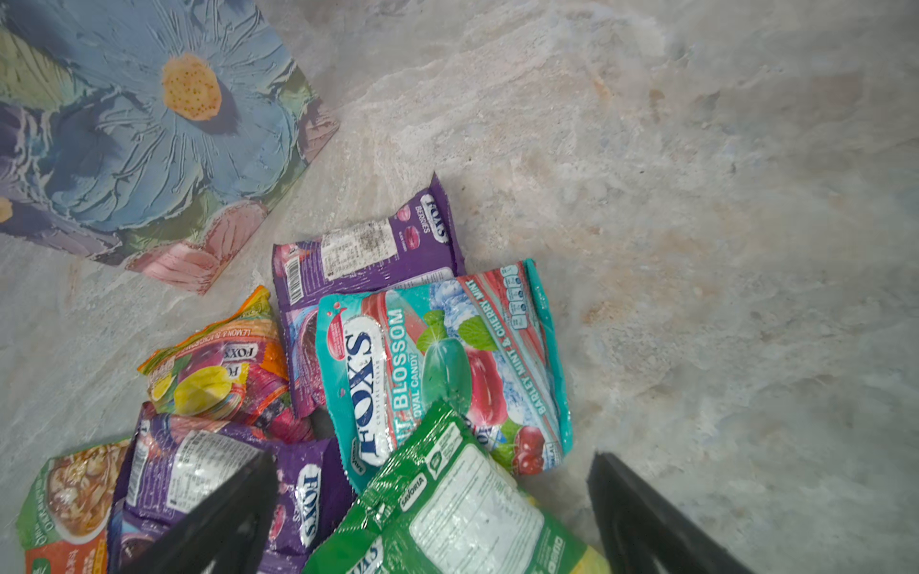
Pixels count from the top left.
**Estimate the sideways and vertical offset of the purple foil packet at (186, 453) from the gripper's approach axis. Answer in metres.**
left 0.158 metres; down 0.095 metres

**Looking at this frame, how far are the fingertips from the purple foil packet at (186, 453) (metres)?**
0.201 metres

